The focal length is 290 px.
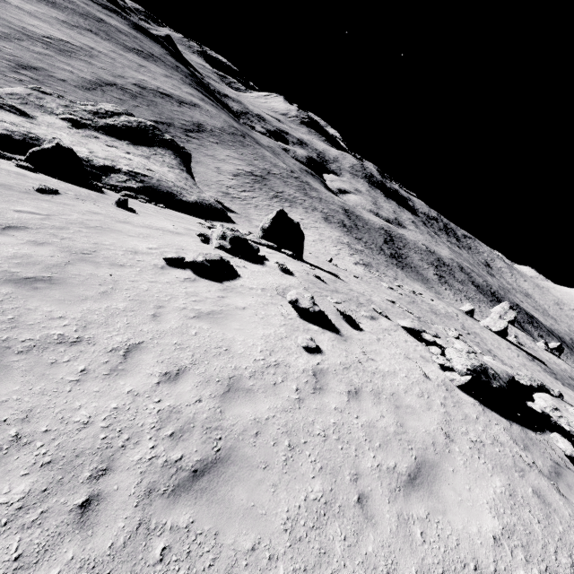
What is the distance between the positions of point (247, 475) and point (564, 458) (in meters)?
8.71

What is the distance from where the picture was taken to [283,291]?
1067 cm

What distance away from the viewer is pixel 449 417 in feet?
24.3

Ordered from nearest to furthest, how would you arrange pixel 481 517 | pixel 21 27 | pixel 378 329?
pixel 481 517, pixel 378 329, pixel 21 27

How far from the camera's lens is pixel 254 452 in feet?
16.4

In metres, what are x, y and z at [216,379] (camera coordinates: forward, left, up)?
(6.00, 1.47, -1.94)

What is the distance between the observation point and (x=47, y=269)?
7.16m

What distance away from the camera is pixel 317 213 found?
2468 inches

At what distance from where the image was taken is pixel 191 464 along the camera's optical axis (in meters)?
4.50

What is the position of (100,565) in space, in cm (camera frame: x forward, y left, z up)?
(332, 216, -322)

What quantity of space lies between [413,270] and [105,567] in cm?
7877

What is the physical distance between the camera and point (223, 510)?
13.7 ft

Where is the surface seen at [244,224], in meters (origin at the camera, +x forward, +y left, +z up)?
(33.19, 4.93, 7.21)

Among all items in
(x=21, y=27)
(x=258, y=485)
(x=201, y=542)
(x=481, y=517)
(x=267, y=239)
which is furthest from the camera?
(x=21, y=27)

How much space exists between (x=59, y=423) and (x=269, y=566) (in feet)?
12.1

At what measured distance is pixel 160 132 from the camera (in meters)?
38.1

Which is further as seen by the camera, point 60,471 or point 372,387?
point 372,387

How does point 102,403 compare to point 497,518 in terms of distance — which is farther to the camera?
point 497,518

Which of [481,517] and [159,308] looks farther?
[159,308]

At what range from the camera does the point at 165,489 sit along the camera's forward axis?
4121 millimetres

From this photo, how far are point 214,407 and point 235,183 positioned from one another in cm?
5243

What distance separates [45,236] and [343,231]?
57.7 m

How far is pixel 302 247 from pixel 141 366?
15.0m
